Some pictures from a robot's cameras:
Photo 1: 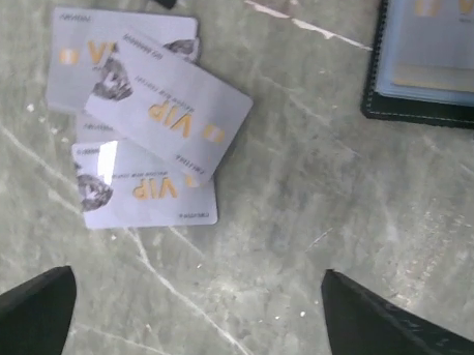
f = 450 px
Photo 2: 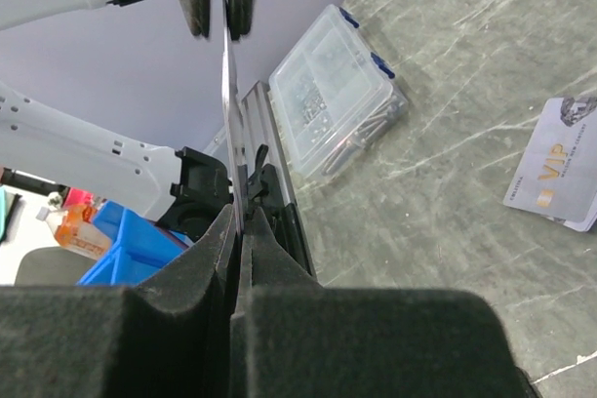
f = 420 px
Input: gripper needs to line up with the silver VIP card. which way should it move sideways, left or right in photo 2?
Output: Right.
